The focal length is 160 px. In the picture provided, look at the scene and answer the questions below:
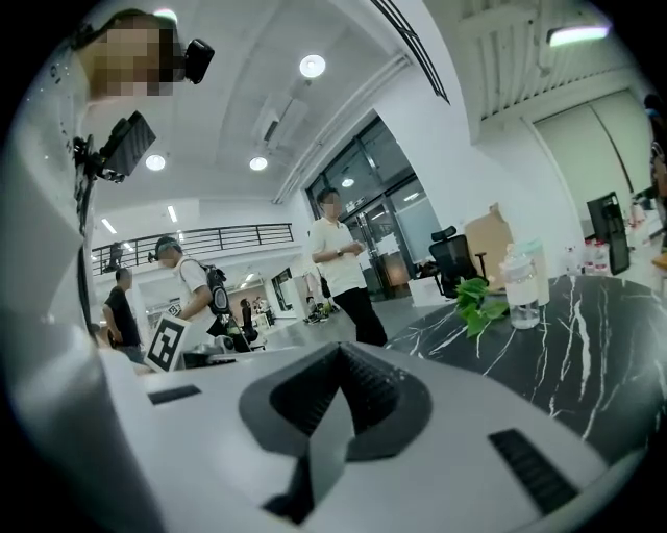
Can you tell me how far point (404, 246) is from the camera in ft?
11.316

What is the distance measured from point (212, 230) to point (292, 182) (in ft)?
9.963

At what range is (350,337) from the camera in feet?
8.152

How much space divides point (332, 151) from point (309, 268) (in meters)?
3.731

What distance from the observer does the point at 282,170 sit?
505.3cm

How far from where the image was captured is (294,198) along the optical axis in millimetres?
5365

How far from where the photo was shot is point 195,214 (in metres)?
3.760

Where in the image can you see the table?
(594,334)

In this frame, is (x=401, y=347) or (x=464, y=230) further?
(x=464, y=230)

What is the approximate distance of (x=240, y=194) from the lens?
4649 millimetres

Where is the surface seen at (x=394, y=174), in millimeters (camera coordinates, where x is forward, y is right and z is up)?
(3245, 1352, 2100)

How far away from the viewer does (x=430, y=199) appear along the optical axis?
259.4 cm

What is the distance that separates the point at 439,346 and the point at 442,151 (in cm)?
335.4

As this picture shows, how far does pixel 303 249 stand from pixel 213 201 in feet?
11.475

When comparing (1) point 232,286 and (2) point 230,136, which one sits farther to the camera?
(1) point 232,286

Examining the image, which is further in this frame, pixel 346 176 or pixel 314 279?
pixel 314 279

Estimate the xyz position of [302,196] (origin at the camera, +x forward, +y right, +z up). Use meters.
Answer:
(5.080, -1.146, 2.346)

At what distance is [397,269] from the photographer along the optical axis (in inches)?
144.27
